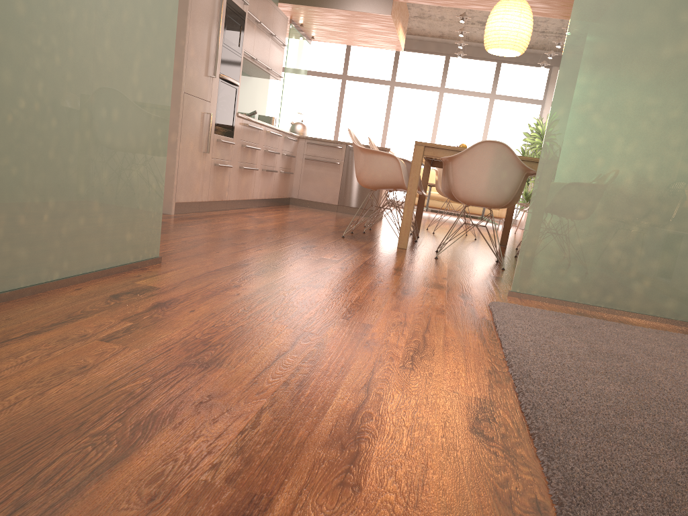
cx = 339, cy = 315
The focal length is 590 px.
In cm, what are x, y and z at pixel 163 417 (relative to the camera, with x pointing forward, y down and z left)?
(112, 19, 33)

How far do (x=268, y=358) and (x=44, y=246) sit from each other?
0.84m

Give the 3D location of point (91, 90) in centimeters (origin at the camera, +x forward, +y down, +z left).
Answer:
(191, -73, 80)

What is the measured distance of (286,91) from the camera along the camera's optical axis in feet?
30.5

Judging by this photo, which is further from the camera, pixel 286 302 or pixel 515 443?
pixel 286 302

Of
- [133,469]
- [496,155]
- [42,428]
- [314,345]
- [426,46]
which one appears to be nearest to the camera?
[133,469]

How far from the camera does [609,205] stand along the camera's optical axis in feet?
9.70

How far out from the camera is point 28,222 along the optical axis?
5.69ft

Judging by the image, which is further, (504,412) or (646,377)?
(646,377)

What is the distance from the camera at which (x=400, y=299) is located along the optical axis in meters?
2.60

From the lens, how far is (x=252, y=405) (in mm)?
1234

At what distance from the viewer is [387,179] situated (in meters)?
4.66

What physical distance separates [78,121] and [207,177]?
3271 millimetres

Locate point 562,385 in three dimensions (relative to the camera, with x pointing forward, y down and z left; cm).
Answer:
(163, 19, -61)

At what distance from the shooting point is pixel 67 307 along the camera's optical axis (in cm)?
173

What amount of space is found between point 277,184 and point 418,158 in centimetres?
303

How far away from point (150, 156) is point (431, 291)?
1420 millimetres

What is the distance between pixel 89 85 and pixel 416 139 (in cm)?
1112

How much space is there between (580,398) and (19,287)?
161 cm

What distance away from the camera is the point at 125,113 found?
7.00 feet

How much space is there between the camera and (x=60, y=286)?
193cm

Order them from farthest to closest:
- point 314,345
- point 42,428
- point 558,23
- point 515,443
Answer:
point 558,23, point 314,345, point 515,443, point 42,428

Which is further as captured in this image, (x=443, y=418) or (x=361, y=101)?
(x=361, y=101)
